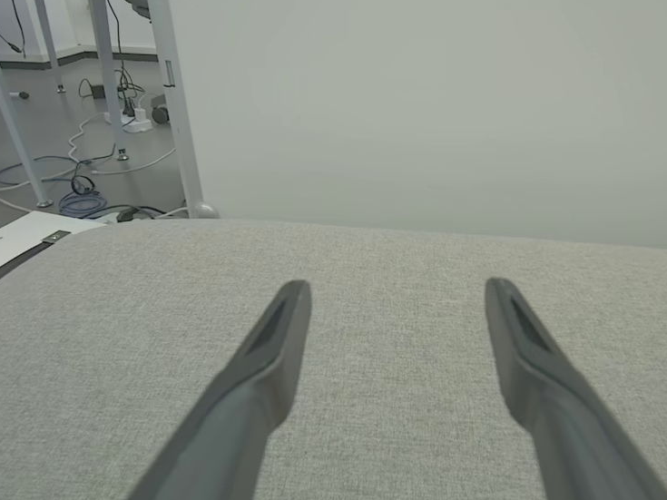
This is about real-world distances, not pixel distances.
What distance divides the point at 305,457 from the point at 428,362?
3.77 inches

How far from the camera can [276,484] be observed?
212 millimetres

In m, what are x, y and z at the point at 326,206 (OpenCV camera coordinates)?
(-0.011, -0.068, 0.692)

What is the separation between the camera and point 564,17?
19.52 inches

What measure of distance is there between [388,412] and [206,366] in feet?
0.379

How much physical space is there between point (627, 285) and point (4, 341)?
0.469 metres

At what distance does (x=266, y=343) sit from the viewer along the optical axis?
8.5 centimetres

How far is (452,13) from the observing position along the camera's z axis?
1.698 ft

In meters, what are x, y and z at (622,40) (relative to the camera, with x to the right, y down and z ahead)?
(0.344, -0.252, 0.495)

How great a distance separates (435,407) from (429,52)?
458 mm

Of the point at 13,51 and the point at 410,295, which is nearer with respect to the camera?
the point at 410,295

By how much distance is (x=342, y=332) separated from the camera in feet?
0.977

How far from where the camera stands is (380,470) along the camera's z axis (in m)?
0.214

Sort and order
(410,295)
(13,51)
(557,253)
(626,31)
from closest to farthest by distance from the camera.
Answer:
(410,295) < (557,253) < (626,31) < (13,51)

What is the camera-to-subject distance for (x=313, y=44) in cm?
57.0

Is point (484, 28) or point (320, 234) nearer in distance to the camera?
point (320, 234)

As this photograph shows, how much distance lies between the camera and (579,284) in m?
0.342

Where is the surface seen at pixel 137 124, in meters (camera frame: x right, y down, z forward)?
(-0.762, -0.490, 1.811)

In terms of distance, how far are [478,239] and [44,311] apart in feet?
1.199

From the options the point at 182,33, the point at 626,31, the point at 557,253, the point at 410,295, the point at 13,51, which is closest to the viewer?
the point at 410,295

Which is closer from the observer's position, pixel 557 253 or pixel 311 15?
pixel 557 253

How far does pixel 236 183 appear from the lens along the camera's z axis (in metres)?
0.705

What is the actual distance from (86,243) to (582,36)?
0.588m
